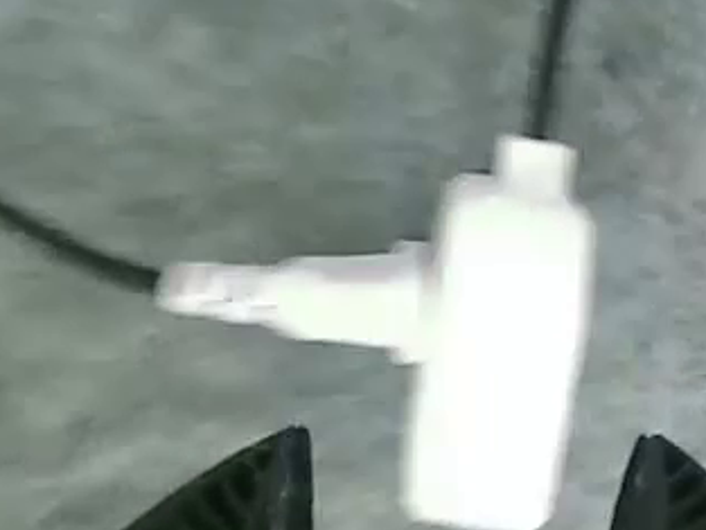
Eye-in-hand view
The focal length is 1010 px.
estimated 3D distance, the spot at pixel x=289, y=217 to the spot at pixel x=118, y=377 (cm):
4.1
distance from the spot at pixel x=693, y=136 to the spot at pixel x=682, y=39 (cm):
1.6
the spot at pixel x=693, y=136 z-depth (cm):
16.7
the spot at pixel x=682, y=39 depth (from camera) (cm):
16.4
